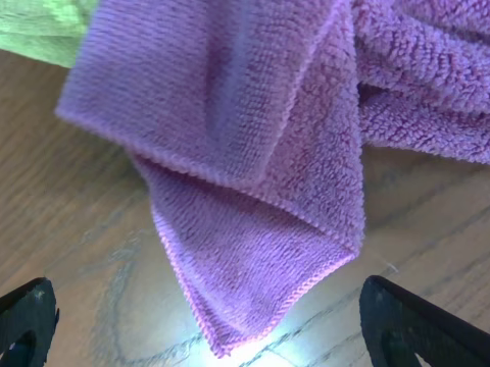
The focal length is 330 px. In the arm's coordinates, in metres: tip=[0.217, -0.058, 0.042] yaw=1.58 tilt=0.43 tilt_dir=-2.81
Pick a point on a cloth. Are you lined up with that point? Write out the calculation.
Cloth: at (216, 83)
Where the gripper would land: (216, 268)
Error right in the picture ≈ 0.004 m
Error up in the picture ≈ 0.063 m
Picture right, in the arm's axes = (cos(yaw), sin(yaw)) = (cos(1.58), sin(1.58)) = (-0.009, 1.000)
Picture up, in the arm's axes = (-sin(yaw), cos(yaw)) = (-1.000, -0.009)
Move = error right * picture right + error up * picture up = 0.004 * (-0.009, 1.000) + 0.063 * (-1.000, -0.009) = (-0.063, 0.003) m
Target = tip + move = (0.217, -0.058) + (-0.063, 0.003) = (0.154, -0.055) m
Length of the move = sqrt((-0.063)^2 + 0.003^2) = 0.063 m
Lined up (within 0.02 m)? 0.063 >= 0.02, so no
